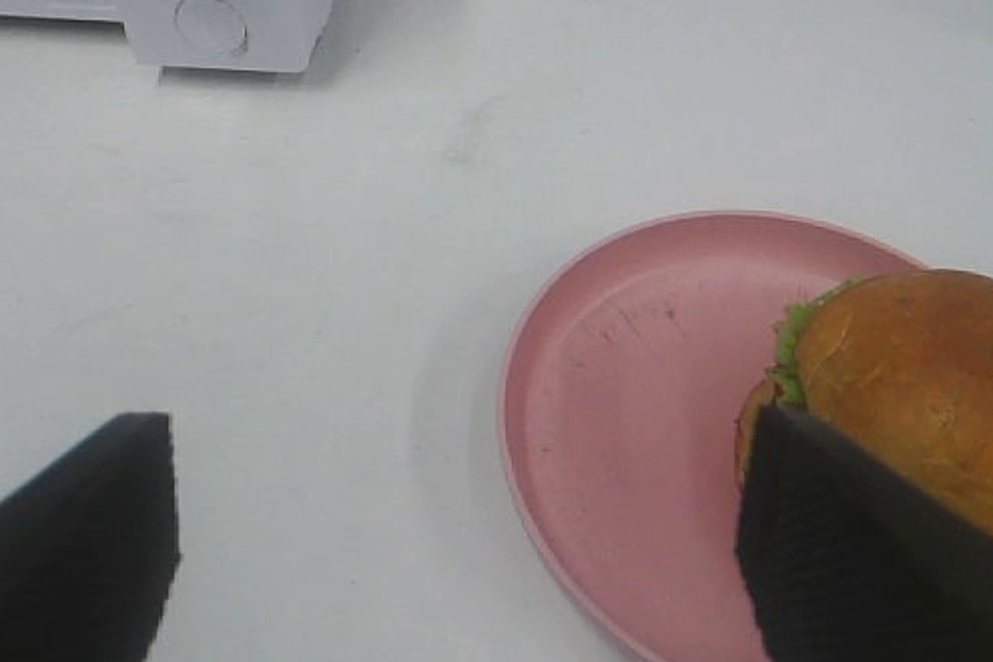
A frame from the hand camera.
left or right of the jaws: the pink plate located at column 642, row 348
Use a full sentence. From the hand's current position, the pink plate located at column 642, row 348 is to the right.
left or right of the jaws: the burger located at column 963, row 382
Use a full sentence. From the hand's current position, the burger located at column 963, row 382 is to the right.
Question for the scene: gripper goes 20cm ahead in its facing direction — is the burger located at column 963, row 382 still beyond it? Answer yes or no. no
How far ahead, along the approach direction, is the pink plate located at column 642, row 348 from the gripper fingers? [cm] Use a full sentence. The forward distance from the fingertips along the tool axis to the pink plate located at column 642, row 348 is 27.6cm.
